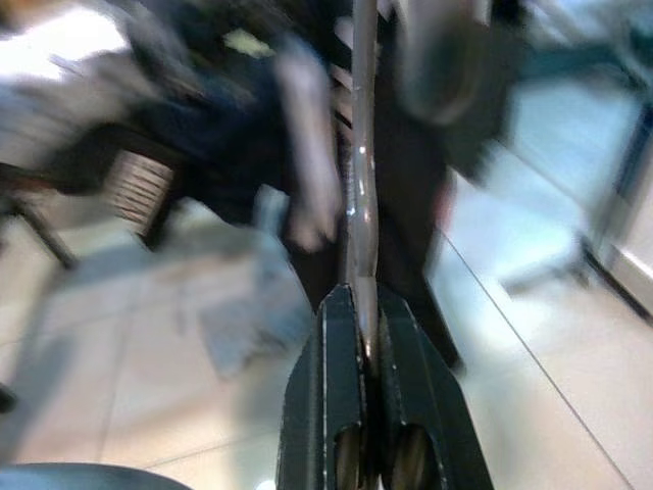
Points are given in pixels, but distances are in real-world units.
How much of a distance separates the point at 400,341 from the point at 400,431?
0.017 m

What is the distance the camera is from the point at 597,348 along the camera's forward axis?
92.8cm

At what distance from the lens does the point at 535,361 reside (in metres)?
0.932

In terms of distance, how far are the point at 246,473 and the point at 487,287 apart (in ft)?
2.420

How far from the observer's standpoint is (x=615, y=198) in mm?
1024

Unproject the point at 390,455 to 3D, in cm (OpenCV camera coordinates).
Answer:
(1.0, 3.4, 6.4)

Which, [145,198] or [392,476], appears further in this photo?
[145,198]

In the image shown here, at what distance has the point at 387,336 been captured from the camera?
0.079 meters

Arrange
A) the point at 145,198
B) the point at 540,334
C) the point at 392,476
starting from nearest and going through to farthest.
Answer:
the point at 392,476, the point at 145,198, the point at 540,334

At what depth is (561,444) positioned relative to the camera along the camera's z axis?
2.693ft

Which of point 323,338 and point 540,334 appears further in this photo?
point 540,334

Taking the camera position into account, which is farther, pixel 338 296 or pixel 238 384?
pixel 238 384

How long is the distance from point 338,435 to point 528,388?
986mm

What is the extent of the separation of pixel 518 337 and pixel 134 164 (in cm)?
90.1

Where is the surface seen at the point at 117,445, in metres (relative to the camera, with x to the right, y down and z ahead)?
(-0.477, 0.468, 0.937)

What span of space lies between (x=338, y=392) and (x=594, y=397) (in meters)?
1.021

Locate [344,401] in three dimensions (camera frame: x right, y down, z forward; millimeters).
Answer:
(3, 26, 65)

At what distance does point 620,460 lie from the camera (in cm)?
79.0

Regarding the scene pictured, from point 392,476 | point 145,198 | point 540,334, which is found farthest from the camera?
point 540,334

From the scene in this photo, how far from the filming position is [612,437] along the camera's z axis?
2.678 ft

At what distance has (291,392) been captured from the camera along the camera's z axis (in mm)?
72

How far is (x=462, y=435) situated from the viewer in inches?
2.52

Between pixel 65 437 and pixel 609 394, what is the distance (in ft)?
4.013
